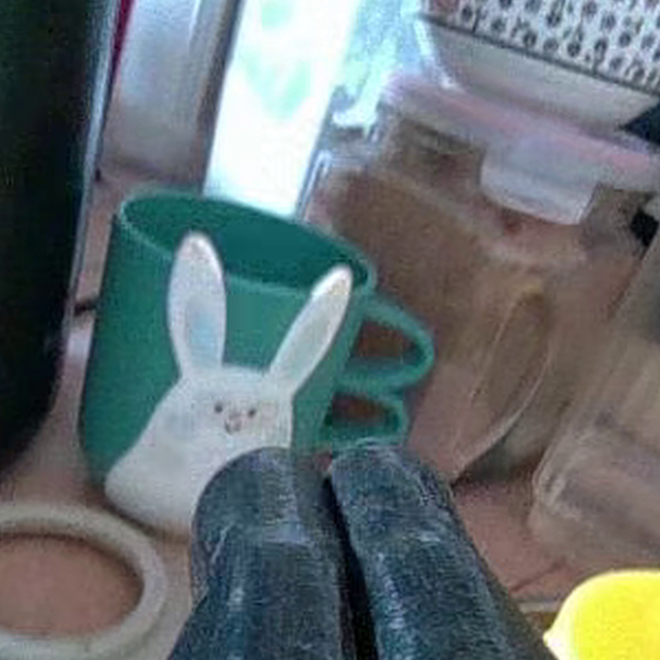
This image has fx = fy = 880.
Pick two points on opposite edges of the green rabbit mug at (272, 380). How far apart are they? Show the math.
True size: about 10.6 cm
Edge pixels: (93, 346), (402, 405)
Apparent size = sqrt((402 - 93)^2 + (405 - 346)^2) = 315 px
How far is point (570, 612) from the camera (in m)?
0.215
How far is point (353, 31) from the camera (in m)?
0.355
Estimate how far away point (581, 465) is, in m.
0.335
